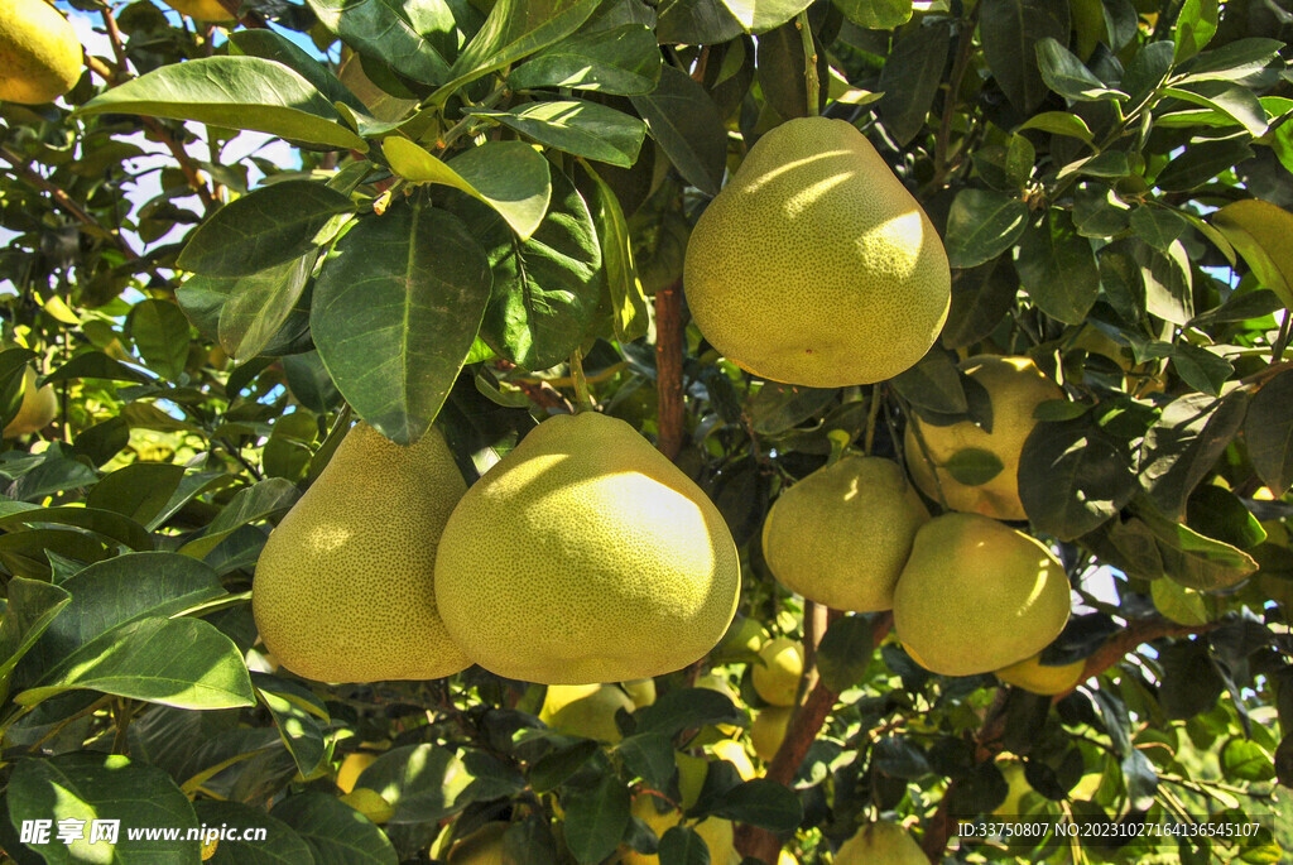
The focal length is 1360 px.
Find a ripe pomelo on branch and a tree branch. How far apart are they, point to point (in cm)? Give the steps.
Ripe pomelo on branch: at (586, 560), depth: about 63.2 cm
Tree branch: at (669, 369), depth: about 100.2 cm
Gap in the image plane: about 11.6 cm
Depth gap = 100.2 - 63.2 = 37.0 cm
Distance = sqrt(gap in the image plane^2 + depth gap^2) = sqrt(11.6^2 + 37.0^2) = 38.8 cm
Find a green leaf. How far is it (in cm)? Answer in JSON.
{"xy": [232, 99], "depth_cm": 53.5}
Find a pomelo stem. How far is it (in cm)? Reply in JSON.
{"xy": [810, 62], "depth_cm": 77.8}
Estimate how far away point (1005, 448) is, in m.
1.01
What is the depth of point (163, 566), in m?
0.68
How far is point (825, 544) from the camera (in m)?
0.98
